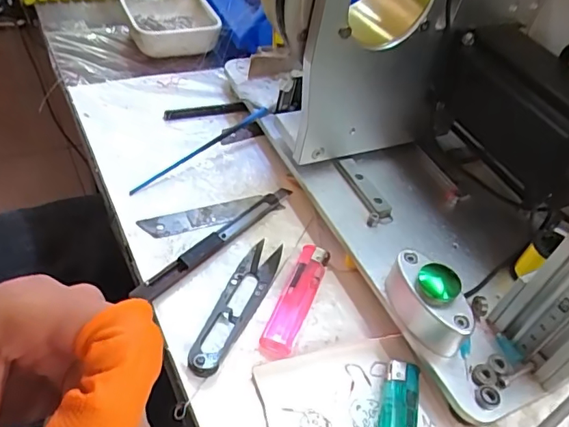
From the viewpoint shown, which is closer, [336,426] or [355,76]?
[336,426]

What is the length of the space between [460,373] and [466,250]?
0.091 m

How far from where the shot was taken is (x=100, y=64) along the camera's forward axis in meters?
0.466

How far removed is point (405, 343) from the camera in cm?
29.3

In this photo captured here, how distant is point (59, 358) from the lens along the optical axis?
0.151 m

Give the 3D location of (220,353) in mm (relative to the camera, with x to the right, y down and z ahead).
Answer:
(-35, 76, 279)

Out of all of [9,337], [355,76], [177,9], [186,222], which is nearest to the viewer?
[9,337]

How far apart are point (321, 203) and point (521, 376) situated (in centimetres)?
15.8

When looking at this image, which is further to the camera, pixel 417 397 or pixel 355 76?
pixel 355 76

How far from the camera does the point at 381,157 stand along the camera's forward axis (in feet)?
1.278

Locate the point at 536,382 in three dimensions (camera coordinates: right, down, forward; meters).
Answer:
(0.137, 0.091, 0.279)

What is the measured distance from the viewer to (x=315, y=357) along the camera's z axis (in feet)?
0.961

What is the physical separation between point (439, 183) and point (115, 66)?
0.998 ft

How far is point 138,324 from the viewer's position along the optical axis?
0.138m

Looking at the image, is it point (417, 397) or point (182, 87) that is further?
point (182, 87)

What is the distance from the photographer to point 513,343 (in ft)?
0.943

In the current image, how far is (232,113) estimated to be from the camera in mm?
433

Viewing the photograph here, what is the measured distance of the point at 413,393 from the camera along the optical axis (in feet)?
0.916

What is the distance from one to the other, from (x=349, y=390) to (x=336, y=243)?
3.84 inches

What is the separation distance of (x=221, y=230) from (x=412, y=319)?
131mm

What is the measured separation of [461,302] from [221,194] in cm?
18.1

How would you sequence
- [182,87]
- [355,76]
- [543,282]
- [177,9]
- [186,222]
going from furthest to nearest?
[177,9] > [182,87] > [186,222] > [355,76] > [543,282]

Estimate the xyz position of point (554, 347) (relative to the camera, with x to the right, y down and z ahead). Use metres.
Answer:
(0.140, 0.069, 0.267)
